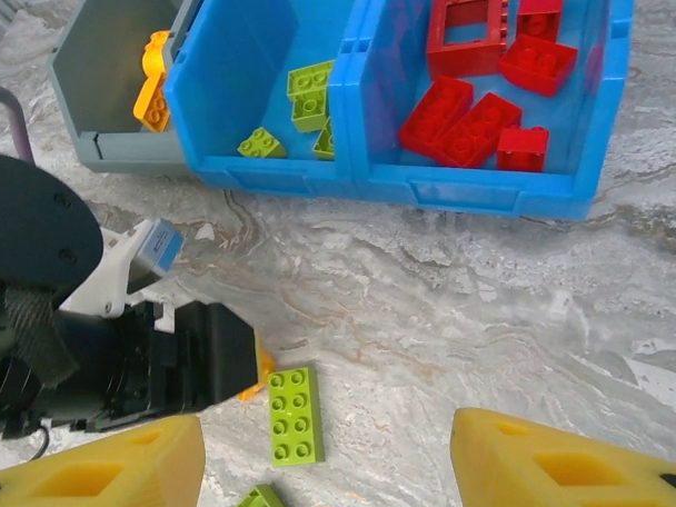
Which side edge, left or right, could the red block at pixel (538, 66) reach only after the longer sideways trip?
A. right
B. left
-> B
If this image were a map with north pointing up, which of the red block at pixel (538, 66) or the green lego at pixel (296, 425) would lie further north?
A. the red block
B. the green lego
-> A
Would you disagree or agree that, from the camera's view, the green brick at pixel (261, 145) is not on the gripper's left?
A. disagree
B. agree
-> A
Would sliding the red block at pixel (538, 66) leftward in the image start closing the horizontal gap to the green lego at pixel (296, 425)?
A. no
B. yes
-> B
